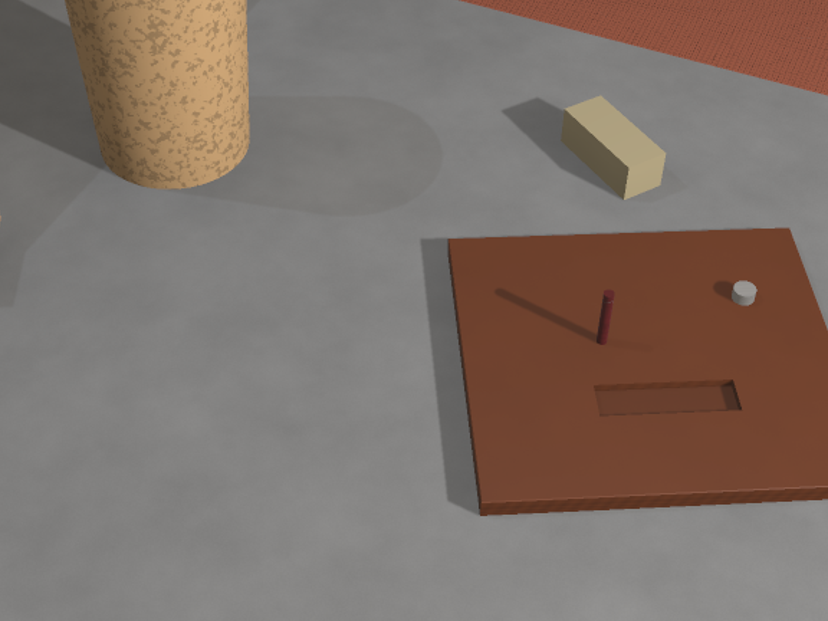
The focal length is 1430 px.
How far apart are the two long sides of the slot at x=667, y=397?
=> 21 millimeters
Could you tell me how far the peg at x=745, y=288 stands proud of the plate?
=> 7 millimeters
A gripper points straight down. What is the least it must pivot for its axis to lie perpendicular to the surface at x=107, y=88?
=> 87°
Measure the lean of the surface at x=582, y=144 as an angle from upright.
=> 0°
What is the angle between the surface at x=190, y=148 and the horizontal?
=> 87°
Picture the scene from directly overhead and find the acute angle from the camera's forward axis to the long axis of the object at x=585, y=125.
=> 32°
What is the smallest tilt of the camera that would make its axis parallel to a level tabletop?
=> 45°
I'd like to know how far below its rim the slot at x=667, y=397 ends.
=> 5 millimeters
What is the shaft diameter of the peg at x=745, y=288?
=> 12 millimeters
